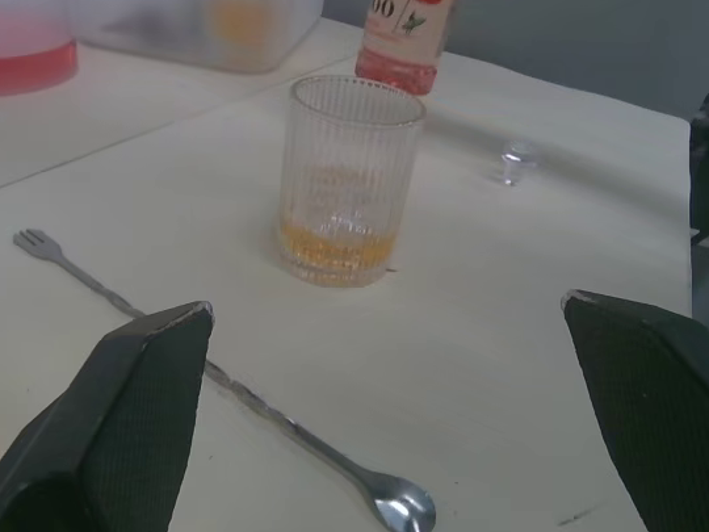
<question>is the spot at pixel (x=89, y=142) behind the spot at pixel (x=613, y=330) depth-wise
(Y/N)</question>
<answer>Y</answer>
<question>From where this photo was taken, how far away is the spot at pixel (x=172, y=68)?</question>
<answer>about 51.5 cm</answer>
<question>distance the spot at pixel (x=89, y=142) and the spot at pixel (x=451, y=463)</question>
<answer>about 32.8 cm</answer>
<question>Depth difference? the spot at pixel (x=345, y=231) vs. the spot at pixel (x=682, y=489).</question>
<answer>about 19.4 cm</answer>
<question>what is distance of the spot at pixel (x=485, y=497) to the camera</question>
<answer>about 19.4 cm</answer>
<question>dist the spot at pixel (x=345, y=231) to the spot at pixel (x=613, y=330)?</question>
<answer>about 18.6 cm</answer>
